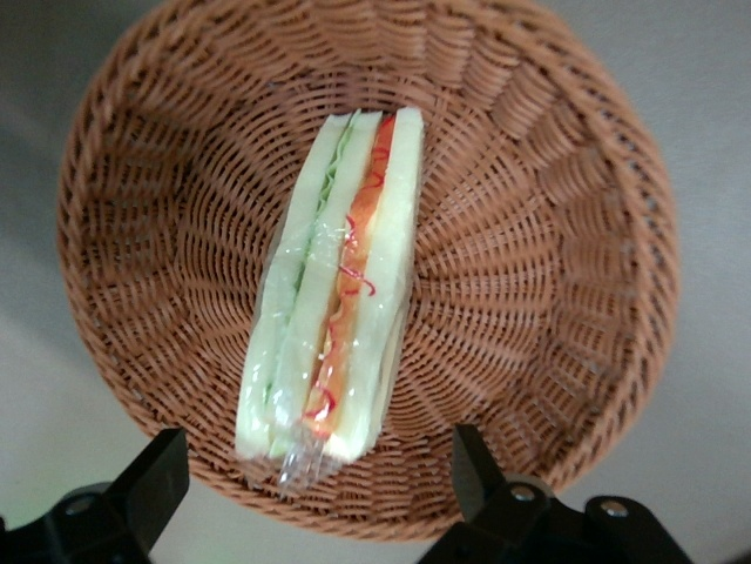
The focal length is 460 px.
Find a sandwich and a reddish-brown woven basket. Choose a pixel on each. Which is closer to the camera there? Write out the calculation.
Sandwich: at (333, 282), depth ≈ 16.6 cm
Reddish-brown woven basket: at (565, 234), depth ≈ 22.2 cm
Compare the depths: 16.6 < 22.2
Answer: sandwich
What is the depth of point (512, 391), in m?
0.258
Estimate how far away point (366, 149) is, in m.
0.190
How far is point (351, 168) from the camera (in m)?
0.186
